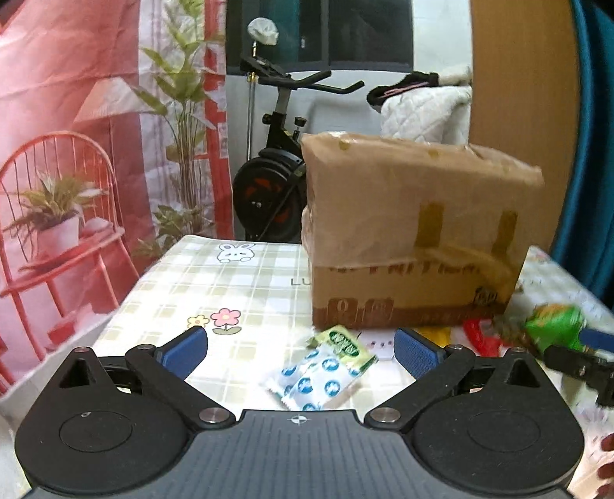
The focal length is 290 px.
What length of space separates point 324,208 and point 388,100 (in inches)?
32.26

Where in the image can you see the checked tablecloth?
[236,293]

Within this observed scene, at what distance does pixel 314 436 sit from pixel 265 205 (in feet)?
4.339

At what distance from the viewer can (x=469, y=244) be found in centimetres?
28.0

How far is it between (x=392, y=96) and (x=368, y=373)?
936 millimetres

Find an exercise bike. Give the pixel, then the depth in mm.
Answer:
(279, 173), 1225 mm

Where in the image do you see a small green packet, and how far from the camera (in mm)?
[343,344], 298 mm

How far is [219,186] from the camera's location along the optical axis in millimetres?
1057

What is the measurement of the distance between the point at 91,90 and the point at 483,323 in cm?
98.7

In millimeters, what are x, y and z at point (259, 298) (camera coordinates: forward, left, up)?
(396, 67, -68)

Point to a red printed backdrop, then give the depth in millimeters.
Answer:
[72, 134], 519 millimeters

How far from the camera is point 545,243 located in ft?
1.913

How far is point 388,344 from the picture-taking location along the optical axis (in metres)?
0.316

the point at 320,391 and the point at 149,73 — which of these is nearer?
the point at 320,391

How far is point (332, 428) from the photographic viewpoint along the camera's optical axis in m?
0.054

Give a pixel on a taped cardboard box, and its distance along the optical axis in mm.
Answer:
[415, 239], 279 mm

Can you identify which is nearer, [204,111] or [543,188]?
[543,188]

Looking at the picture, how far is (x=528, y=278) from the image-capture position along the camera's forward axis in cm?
43.4

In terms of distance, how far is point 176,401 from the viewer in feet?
0.196

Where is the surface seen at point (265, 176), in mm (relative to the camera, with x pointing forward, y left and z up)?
(1270, 189, 331)

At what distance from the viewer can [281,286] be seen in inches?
16.68

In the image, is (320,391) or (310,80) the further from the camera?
(310,80)

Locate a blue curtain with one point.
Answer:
[593, 153]
